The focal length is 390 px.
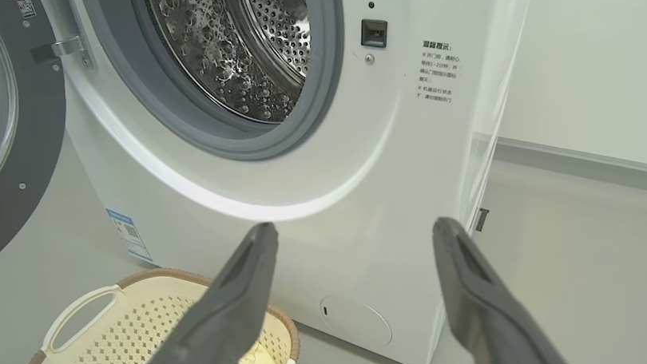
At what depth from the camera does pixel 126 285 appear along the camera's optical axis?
53.3cm

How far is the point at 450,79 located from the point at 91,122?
0.479 meters

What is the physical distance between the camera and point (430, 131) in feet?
1.033

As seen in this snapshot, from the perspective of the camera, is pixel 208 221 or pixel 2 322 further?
pixel 2 322

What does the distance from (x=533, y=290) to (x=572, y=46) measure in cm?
48.9

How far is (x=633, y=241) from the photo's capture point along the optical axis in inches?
28.38

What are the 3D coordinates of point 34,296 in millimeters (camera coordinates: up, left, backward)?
(-196, 492, -708)

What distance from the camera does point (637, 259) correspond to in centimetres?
68.2

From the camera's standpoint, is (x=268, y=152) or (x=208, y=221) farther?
(x=208, y=221)

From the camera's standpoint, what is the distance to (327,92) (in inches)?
14.23

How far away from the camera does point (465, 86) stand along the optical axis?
0.282m

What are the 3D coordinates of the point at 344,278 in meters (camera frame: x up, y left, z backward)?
(-0.114, -0.025, -0.473)

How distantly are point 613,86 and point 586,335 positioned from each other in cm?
50.6

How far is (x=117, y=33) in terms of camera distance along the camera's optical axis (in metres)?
0.458

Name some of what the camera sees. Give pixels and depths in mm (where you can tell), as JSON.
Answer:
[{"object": "perforated drum", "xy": [230, 6]}, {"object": "basket", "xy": [110, 350], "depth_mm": 528}]

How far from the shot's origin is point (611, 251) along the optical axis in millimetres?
703

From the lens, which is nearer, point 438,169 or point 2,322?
point 438,169

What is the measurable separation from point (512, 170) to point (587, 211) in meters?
0.193
